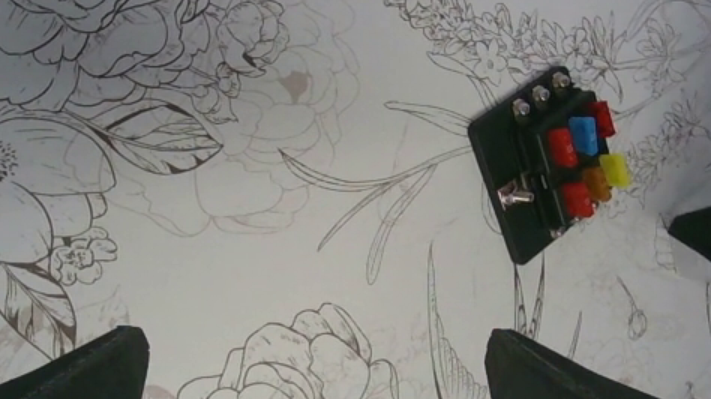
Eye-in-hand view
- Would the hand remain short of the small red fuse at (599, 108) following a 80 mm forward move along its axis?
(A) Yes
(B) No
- A
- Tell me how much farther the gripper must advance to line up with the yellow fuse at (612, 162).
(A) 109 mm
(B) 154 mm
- B
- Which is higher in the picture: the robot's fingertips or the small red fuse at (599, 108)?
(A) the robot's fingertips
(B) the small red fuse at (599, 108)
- B
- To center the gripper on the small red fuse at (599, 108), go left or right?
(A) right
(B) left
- A
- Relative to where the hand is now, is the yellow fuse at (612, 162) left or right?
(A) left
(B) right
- B
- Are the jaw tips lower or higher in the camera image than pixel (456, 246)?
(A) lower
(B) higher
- A
